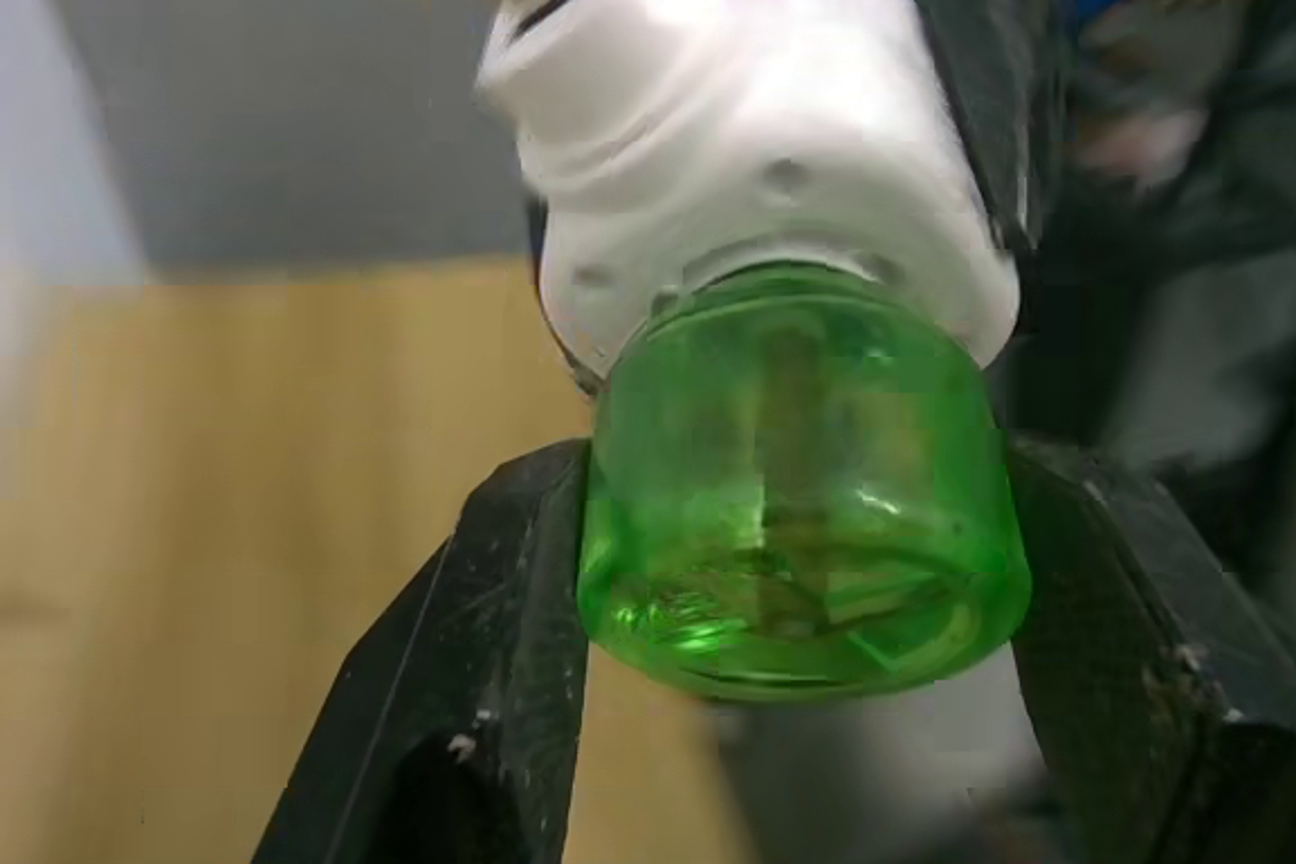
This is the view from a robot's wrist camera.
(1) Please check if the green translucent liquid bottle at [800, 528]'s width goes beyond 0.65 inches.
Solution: Yes
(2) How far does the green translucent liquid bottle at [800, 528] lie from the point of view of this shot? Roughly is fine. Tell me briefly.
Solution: About 3 inches.
